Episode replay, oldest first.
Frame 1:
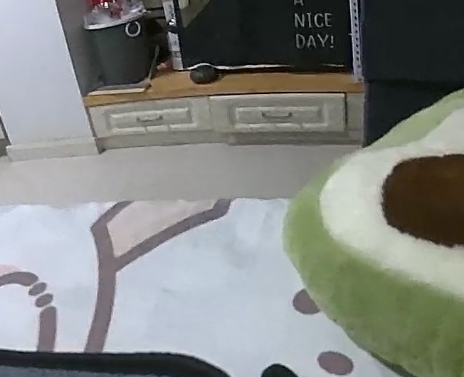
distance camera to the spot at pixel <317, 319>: 26.7 cm
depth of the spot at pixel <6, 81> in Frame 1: 201.6 cm
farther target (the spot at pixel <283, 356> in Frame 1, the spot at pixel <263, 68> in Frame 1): the spot at pixel <263, 68> in Frame 1
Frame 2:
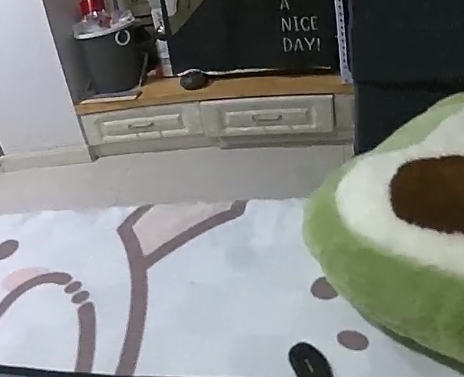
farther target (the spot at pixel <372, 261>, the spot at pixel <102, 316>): the spot at pixel <102, 316>
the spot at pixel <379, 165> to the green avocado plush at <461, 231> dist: 6.5 cm
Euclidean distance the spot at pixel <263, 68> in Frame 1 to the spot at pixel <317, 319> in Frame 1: 173.2 cm
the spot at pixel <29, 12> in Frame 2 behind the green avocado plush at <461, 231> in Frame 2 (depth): 159.6 cm
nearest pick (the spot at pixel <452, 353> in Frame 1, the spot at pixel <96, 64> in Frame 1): the spot at pixel <452, 353> in Frame 1
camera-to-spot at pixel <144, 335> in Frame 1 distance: 27.4 cm
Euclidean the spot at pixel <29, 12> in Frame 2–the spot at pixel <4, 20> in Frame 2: 11.2 cm
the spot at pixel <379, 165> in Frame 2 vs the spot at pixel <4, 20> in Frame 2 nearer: the spot at pixel <379, 165> in Frame 2
